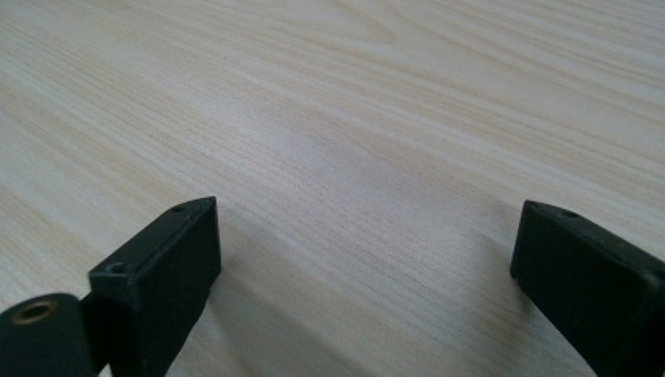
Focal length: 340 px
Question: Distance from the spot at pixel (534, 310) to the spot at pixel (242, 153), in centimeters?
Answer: That's roughly 10.4 cm.

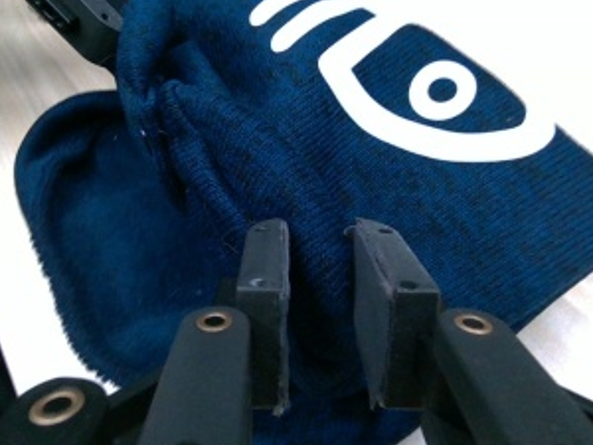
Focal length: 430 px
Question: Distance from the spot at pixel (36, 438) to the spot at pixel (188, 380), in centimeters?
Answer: That's roughly 1.9 cm.

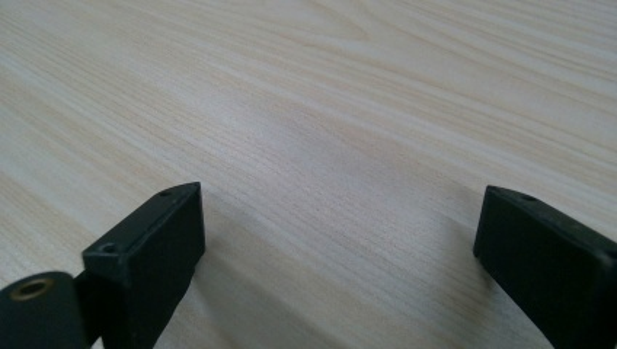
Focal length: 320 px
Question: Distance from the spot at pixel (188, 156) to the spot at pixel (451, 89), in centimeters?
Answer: That's roughly 11.0 cm.

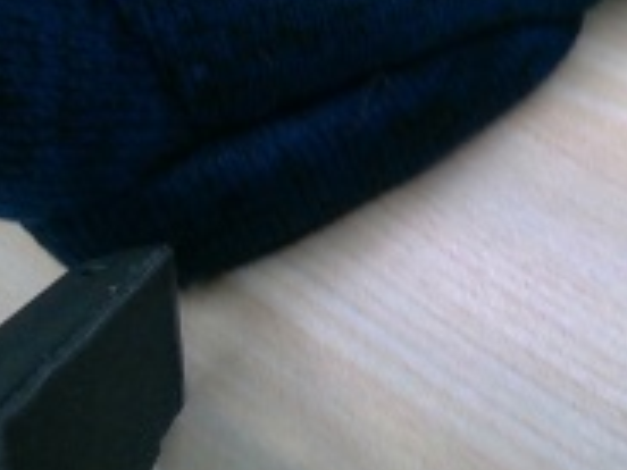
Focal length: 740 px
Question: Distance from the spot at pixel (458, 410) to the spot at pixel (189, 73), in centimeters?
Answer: That's roughly 5.7 cm.

